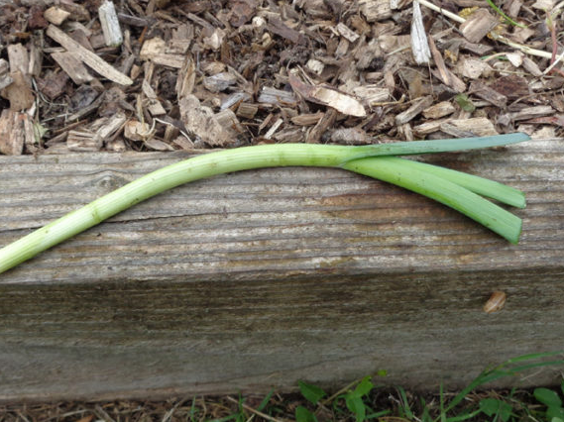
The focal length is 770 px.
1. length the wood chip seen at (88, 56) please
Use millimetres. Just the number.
57
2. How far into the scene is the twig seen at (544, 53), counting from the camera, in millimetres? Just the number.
441
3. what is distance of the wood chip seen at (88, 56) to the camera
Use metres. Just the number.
0.445
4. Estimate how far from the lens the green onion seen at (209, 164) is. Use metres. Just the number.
0.365
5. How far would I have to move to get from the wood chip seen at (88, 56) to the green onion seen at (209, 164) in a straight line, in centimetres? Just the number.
13.1
